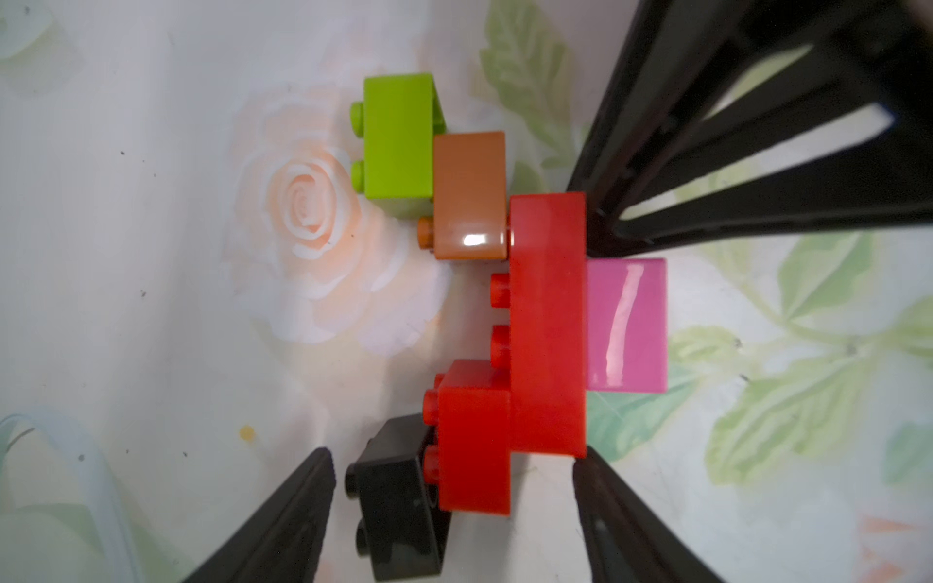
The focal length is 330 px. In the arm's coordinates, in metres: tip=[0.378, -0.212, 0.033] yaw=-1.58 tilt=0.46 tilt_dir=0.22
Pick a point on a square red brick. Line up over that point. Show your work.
Square red brick: pixel (474, 439)
Going straight down, the gripper lands at: (456, 467)
Gap right in the picture ≈ 0.005 m
Gap up in the picture ≈ 0.009 m
Picture right, in the arm's axes = (cos(yaw), sin(yaw)) = (cos(-1.58), sin(-1.58)) = (-0.009, -1.000)
Picture up, in the arm's axes = (-sin(yaw), cos(yaw)) = (1.000, -0.009)
Move = gap right × picture right + gap up × picture up = 0.005 × (-0.009, -1.000) + 0.009 × (1.000, -0.009) = (0.009, -0.005) m
Goal = tip + move = (0.378, -0.212) + (0.009, -0.005) = (0.387, -0.217) m
Length of the move = √(0.009² + (-0.005)²) = 0.010 m
Lined up to begin with (within 0.02 m)? 0.010 < 0.02, so yes
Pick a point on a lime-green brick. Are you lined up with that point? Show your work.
Lime-green brick: pixel (398, 147)
Going straight down, the gripper lands at: (456, 467)
Gap right in the picture ≈ -0.018 m
Gap up in the picture ≈ 0.088 m
Picture right, in the arm's axes = (cos(yaw), sin(yaw)) = (cos(-1.58), sin(-1.58)) = (-0.009, -1.000)
Picture up, in the arm's axes = (-sin(yaw), cos(yaw)) = (1.000, -0.009)
Move = gap right × picture right + gap up × picture up = -0.018 × (-0.009, -1.000) + 0.088 × (1.000, -0.009) = (0.088, 0.017) m
Goal = tip + move = (0.378, -0.212) + (0.088, 0.017) = (0.466, -0.195) m
Length of the move = √(0.088² + 0.017²) = 0.090 m
Lined up (within 0.02 m)? 0.090 ≥ 0.02, so no
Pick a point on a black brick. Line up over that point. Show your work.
Black brick: pixel (398, 515)
Going straight down, the gripper lands at: (456, 467)
Gap right in the picture ≈ -0.018 m
Gap up in the picture ≈ -0.014 m
Picture right, in the arm's axes = (cos(yaw), sin(yaw)) = (cos(-1.58), sin(-1.58)) = (-0.009, -1.000)
Picture up, in the arm's axes = (-sin(yaw), cos(yaw)) = (1.000, -0.009)
Move = gap right × picture right + gap up × picture up = -0.018 × (-0.009, -1.000) + (-0.014) × (1.000, -0.009) = (-0.014, 0.018) m
Goal = tip + move = (0.378, -0.212) + (-0.014, 0.018) = (0.364, -0.194) m
Length of the move = √((-0.014)² + 0.018²) = 0.023 m
Lined up to begin with (within 0.02 m)? 0.023 ≥ 0.02, so no
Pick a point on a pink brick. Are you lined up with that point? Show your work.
Pink brick: pixel (626, 324)
Going straight down, the gripper lands at: (456, 467)
Gap right in the picture ≈ 0.048 m
Gap up in the picture ≈ 0.038 m
Picture right, in the arm's axes = (cos(yaw), sin(yaw)) = (cos(-1.58), sin(-1.58)) = (-0.009, -1.000)
Picture up, in the arm's axes = (-sin(yaw), cos(yaw)) = (1.000, -0.009)
Move = gap right × picture right + gap up × picture up = 0.048 × (-0.009, -1.000) + 0.038 × (1.000, -0.009) = (0.038, -0.048) m
Goal = tip + move = (0.378, -0.212) + (0.038, -0.048) = (0.416, -0.260) m
Length of the move = √(0.038² + (-0.048)²) = 0.061 m
Lined up (within 0.02 m)? 0.061 ≥ 0.02, so no
